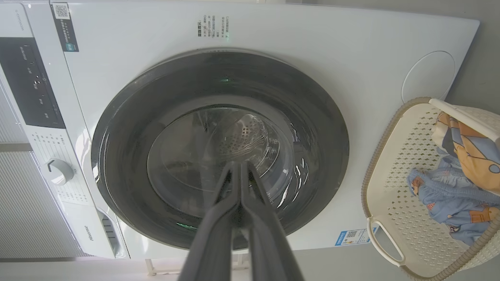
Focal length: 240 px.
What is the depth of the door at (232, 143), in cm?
40.8
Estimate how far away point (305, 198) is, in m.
0.487
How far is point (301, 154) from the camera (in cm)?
44.3
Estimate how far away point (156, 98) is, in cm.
34.8
